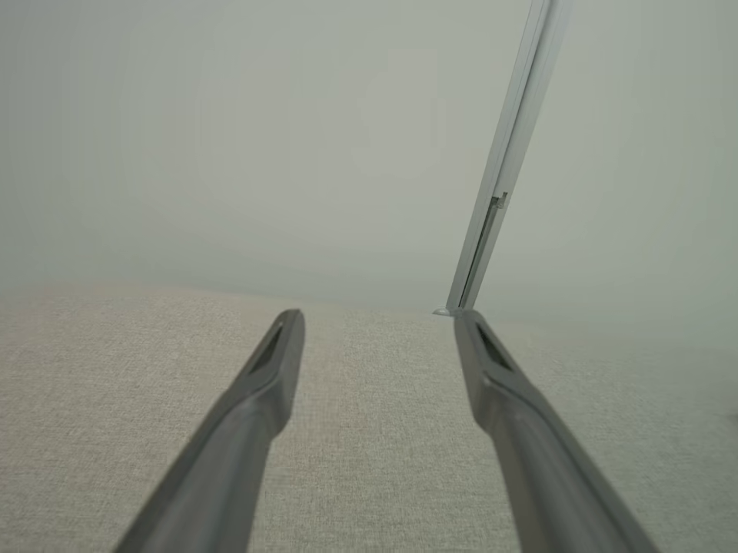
nearest pick (the spot at pixel (x=543, y=220), the spot at pixel (x=187, y=418)): spot at pixel (x=187, y=418)
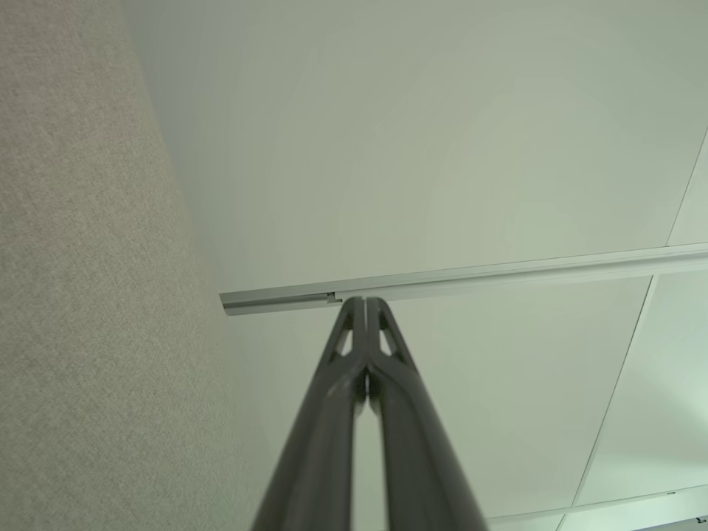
nearest pick (the spot at pixel (x=8, y=295), the spot at pixel (x=456, y=367)): spot at pixel (x=8, y=295)
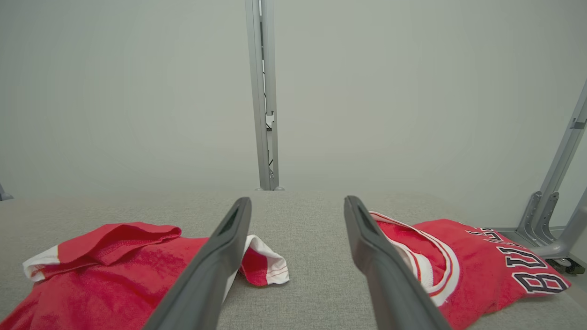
nearest pick (the spot at pixel (x=338, y=65), the spot at pixel (x=520, y=308)): spot at pixel (x=520, y=308)
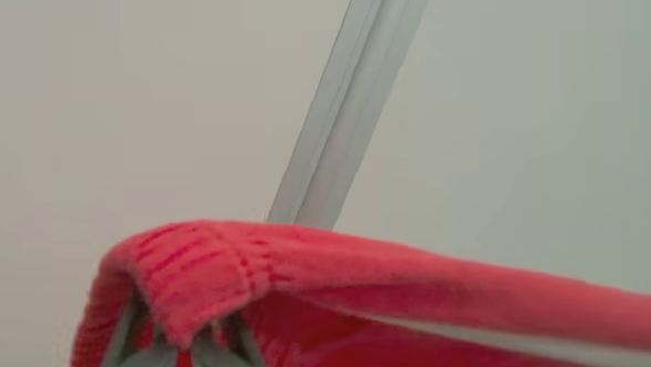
nearest pick (the spot at pixel (x=34, y=42), the spot at pixel (x=64, y=323)): spot at pixel (x=34, y=42)
